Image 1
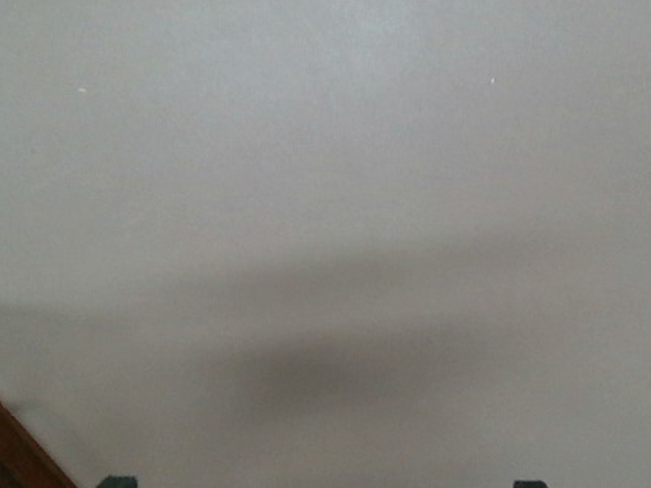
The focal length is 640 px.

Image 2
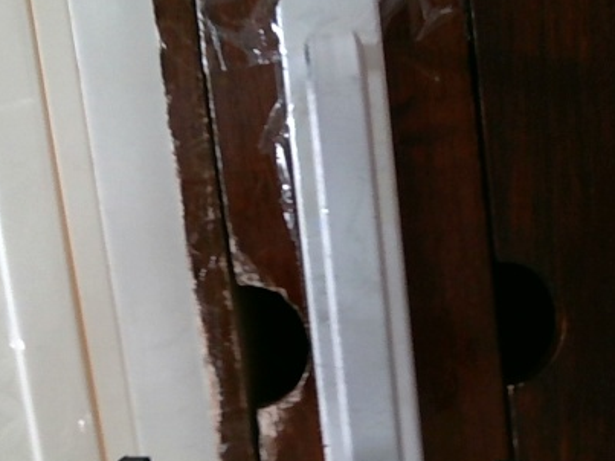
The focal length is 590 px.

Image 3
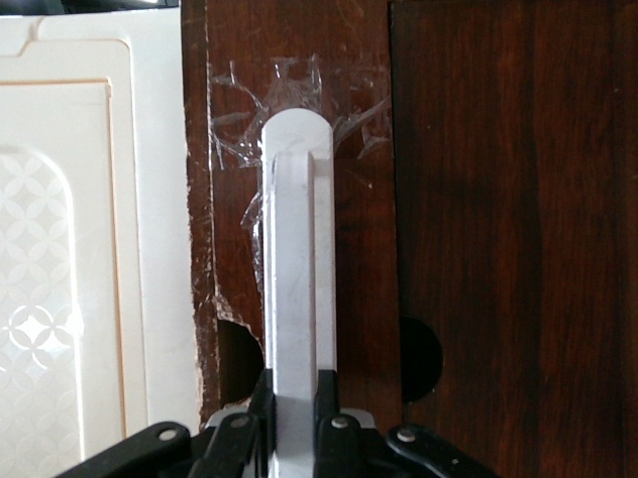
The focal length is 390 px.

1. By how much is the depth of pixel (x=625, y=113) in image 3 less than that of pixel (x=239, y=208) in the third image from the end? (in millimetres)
360mm.
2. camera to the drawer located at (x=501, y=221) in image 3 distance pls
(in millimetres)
Roughly 182mm.
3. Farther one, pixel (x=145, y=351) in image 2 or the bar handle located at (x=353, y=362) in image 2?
Pixel (x=145, y=351) in image 2.
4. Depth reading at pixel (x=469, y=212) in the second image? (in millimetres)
Roughly 184mm.
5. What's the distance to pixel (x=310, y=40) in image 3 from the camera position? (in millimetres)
Roughly 170mm.
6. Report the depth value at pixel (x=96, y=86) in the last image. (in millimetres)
Roughly 196mm.
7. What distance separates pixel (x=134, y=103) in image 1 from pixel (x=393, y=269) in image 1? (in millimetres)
Roughly 252mm.
